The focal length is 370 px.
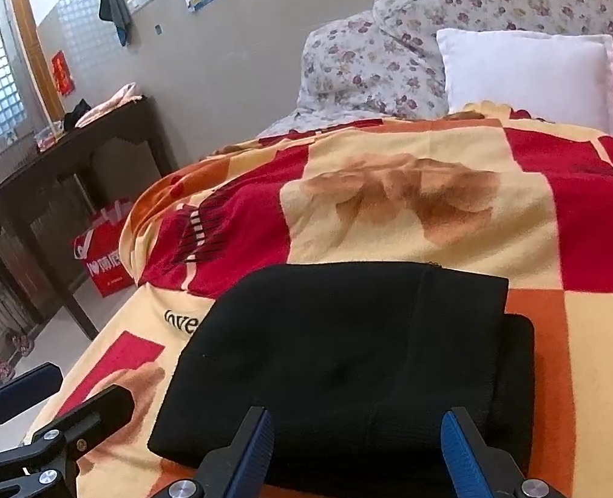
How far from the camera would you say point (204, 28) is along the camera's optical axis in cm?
134.3

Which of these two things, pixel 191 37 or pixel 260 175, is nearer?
pixel 260 175

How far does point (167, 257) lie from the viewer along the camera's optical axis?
479mm

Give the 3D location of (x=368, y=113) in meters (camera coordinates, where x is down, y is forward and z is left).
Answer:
(-0.346, 0.897, -0.145)

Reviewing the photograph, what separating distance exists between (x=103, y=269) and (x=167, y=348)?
1.54 meters

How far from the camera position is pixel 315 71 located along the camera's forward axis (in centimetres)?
95.0

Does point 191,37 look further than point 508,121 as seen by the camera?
Yes

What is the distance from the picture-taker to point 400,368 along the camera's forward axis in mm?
181

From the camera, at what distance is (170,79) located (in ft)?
5.08

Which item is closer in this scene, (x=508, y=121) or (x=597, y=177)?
(x=597, y=177)

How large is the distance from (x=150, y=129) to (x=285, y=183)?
5.190 feet

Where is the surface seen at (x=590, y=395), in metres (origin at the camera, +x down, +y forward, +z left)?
(0.082, 0.166, -0.172)

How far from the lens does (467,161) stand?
39.0 centimetres

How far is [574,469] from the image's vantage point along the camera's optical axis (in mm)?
135

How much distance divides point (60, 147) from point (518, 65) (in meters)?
1.55

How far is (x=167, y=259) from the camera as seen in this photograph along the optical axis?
477 mm

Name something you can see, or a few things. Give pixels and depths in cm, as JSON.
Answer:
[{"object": "folded pants", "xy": [349, 364], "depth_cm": 19.6}]

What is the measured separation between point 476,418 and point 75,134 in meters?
1.70
